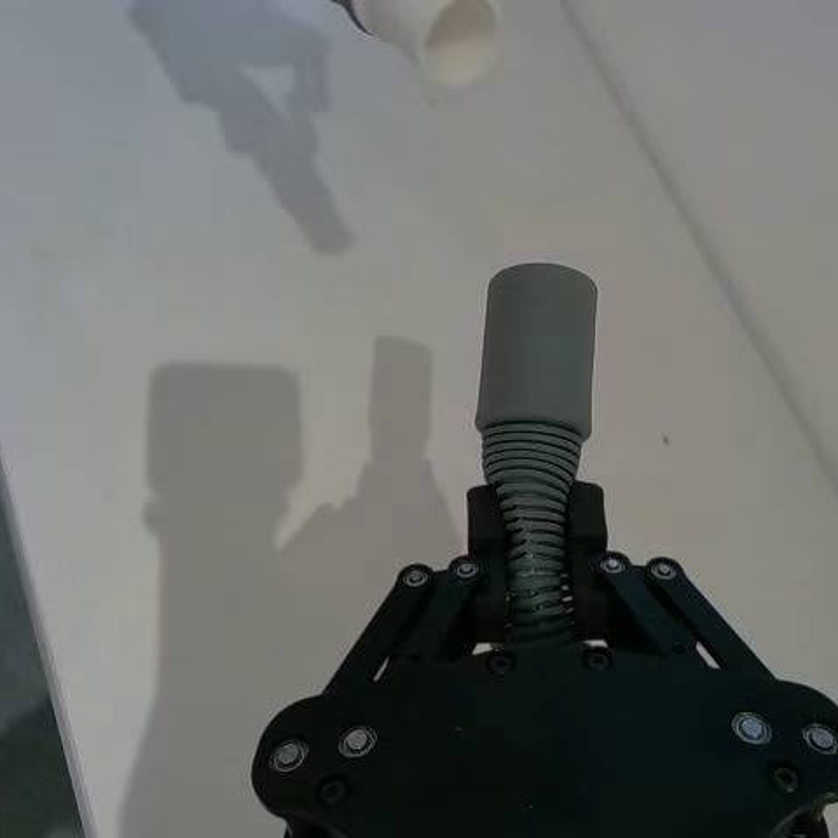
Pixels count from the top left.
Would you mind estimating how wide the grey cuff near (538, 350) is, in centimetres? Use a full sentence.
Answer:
In reality, the grey cuff near (538, 350) is 2.8 centimetres wide.
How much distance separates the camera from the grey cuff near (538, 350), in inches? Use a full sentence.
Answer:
The distance from the camera to the grey cuff near (538, 350) is 6.7 inches.
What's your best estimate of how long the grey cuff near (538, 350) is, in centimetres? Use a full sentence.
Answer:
The longest measurement of the grey cuff near (538, 350) is around 4.0 centimetres.
